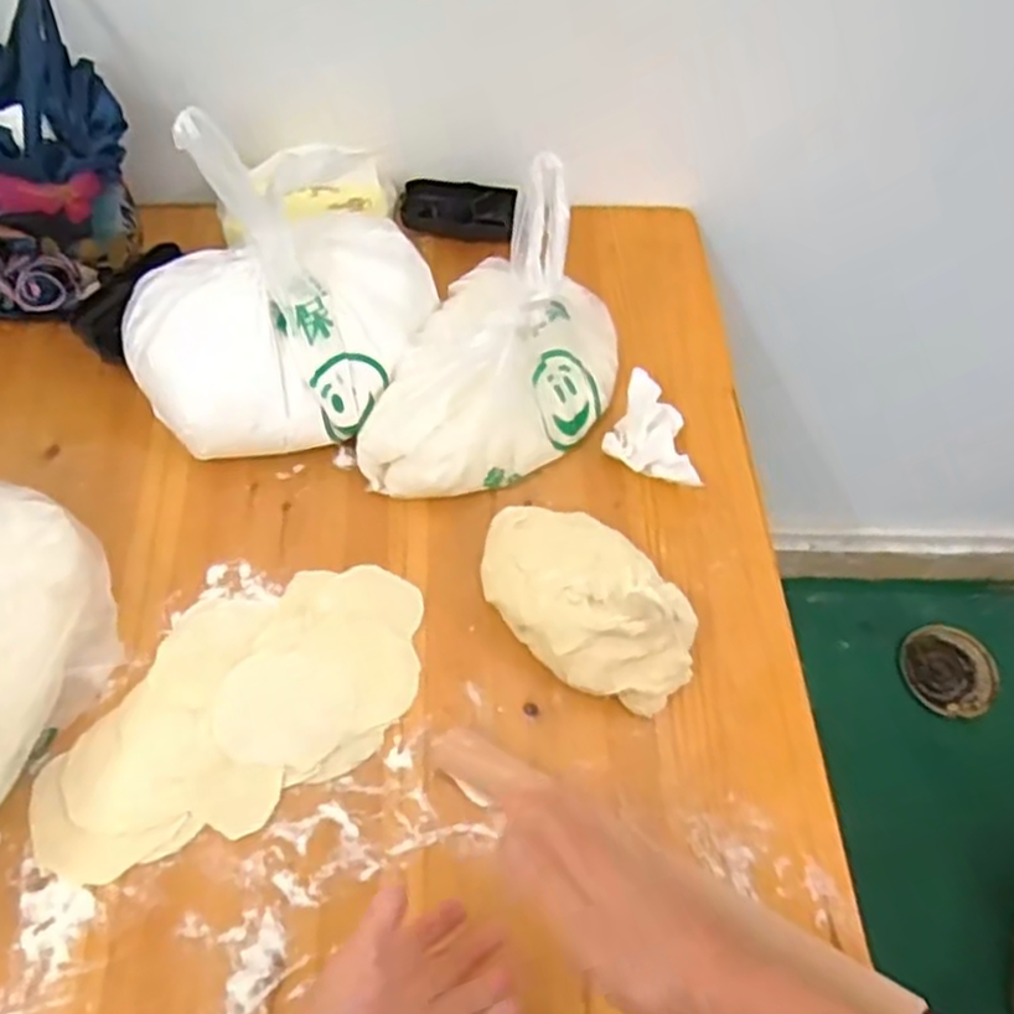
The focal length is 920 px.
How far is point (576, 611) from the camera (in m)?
0.56
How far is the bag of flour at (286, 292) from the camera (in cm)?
63.7
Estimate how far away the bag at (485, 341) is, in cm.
65.1
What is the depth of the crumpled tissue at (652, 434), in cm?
69.2
